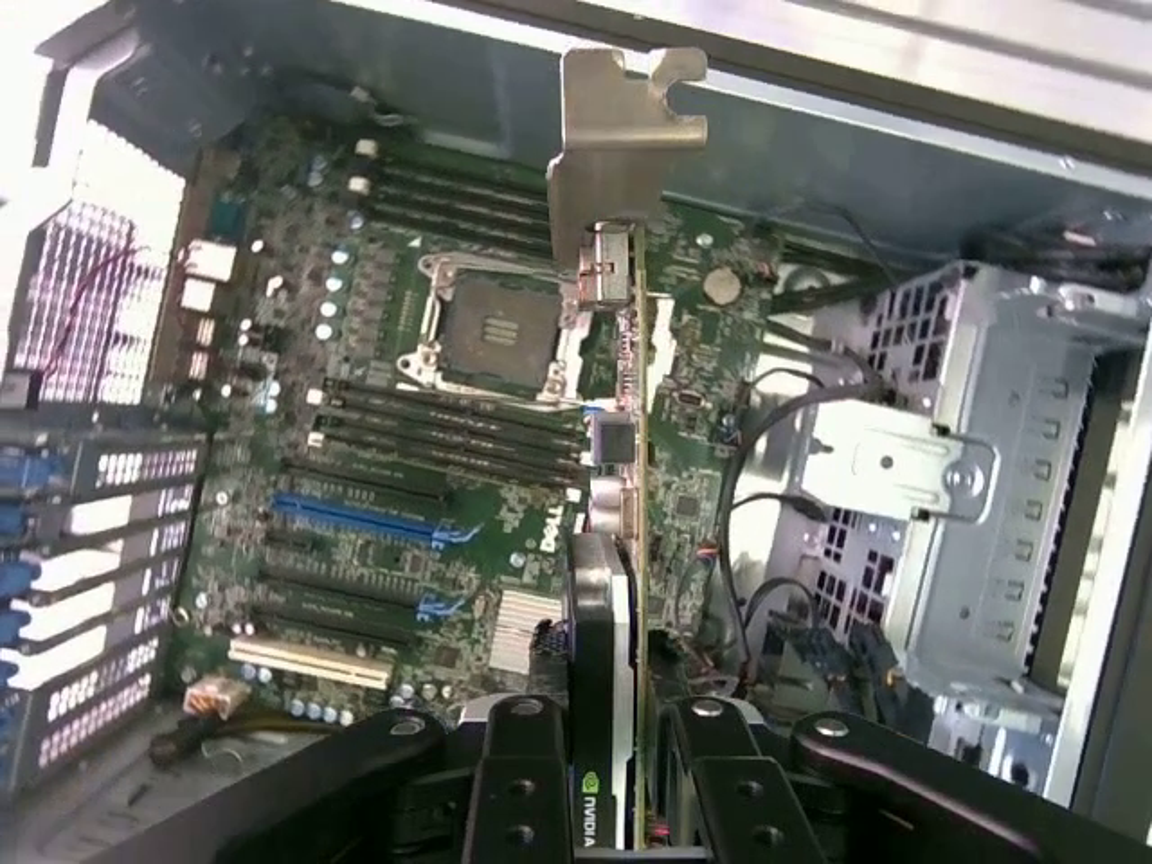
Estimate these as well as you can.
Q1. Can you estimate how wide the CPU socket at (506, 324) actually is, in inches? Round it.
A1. Roughly 3 in.

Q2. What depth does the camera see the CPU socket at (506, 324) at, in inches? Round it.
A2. The depth is 15 in.

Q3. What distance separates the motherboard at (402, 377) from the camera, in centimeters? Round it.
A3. Depth: 39 cm.

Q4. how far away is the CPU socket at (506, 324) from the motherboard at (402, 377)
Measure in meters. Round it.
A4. ~0.06 m

